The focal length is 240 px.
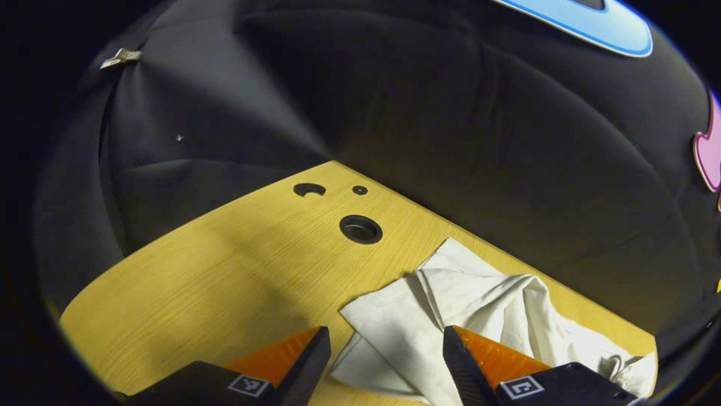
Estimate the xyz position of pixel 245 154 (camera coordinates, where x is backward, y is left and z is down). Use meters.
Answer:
(-0.407, 0.216, -0.105)

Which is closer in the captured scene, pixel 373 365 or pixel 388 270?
pixel 373 365

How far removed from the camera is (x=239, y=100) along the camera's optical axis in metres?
0.35

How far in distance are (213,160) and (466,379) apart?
51.1 centimetres

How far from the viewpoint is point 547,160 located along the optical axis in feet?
0.69

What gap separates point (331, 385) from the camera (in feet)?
0.41

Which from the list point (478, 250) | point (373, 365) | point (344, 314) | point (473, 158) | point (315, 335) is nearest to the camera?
point (315, 335)

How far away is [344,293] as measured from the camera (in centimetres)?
20.5

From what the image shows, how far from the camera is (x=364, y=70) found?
263 mm

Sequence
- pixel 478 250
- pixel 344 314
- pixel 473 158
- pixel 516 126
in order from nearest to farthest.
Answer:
pixel 344 314
pixel 516 126
pixel 473 158
pixel 478 250

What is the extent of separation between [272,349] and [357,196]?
281 millimetres

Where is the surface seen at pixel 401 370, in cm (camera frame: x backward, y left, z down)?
(-14.1, -2.8, 14.7)

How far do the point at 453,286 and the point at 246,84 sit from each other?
45.7 centimetres

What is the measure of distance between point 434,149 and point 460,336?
250mm

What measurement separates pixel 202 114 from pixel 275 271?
14.55 inches

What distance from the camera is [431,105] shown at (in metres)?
0.25

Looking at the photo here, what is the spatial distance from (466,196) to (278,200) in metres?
0.26

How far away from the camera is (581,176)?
7.50 inches

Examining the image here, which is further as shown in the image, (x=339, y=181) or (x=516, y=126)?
(x=339, y=181)

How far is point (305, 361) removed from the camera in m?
0.09

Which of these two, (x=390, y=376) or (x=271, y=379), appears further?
(x=390, y=376)

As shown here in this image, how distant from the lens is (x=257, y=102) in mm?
355

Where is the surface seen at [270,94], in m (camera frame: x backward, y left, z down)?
(-0.348, 0.156, -0.210)
